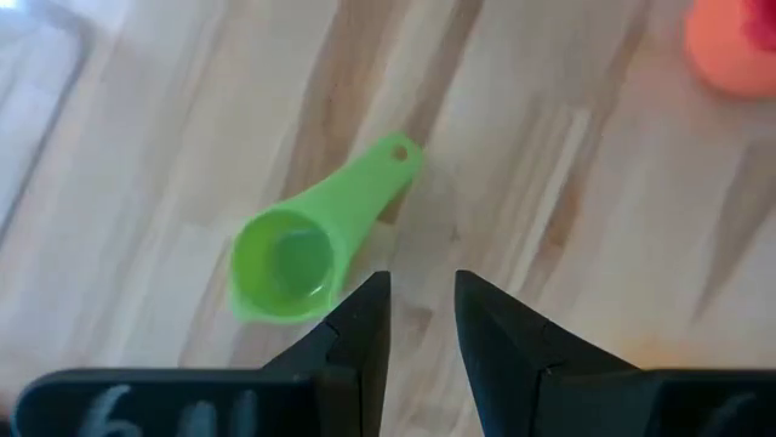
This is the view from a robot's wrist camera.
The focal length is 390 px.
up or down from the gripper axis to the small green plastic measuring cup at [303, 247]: Down
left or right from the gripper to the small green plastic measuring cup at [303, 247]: Left
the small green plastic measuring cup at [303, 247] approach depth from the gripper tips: 13.3 centimeters
